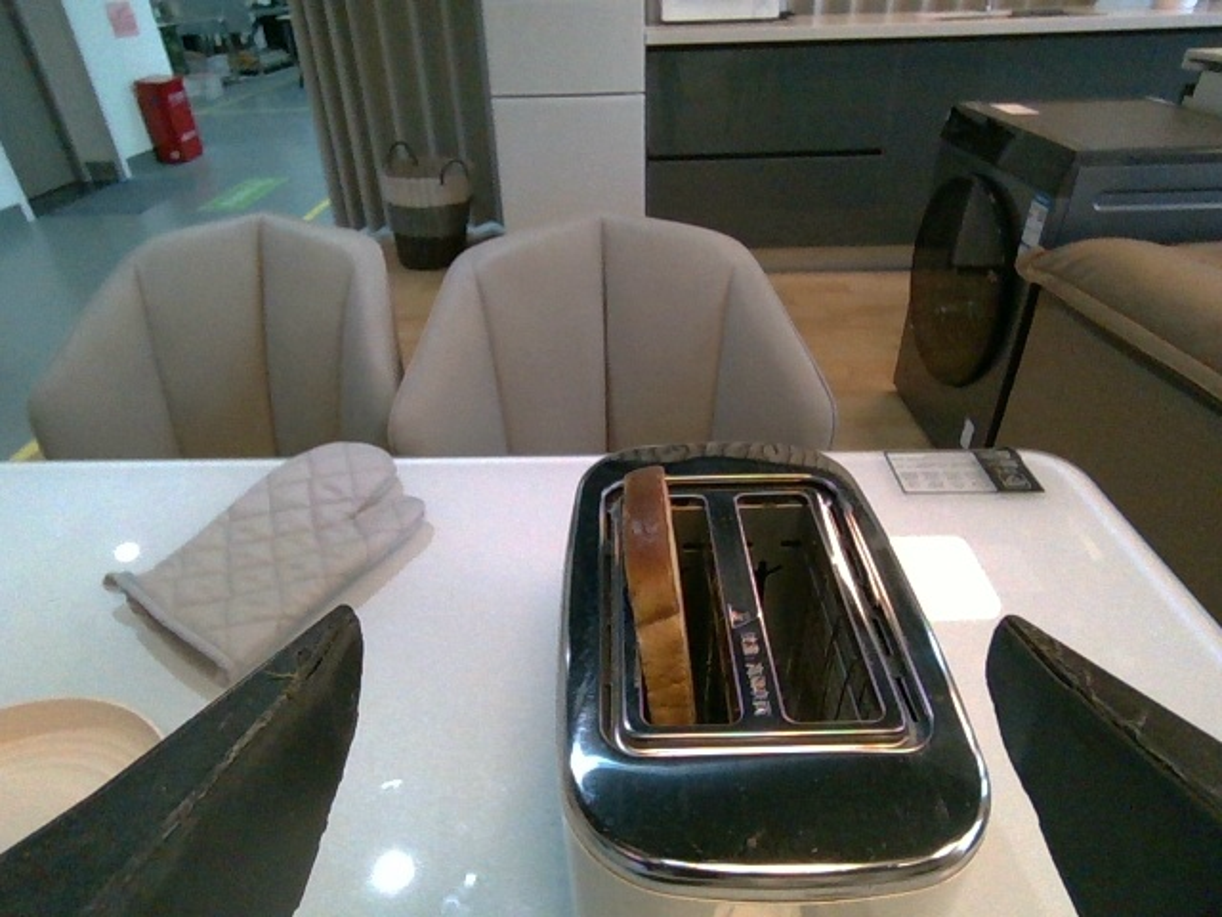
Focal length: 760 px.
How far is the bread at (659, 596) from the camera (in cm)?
30.1
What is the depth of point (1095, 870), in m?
0.082
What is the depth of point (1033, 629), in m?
0.095
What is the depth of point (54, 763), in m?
0.469
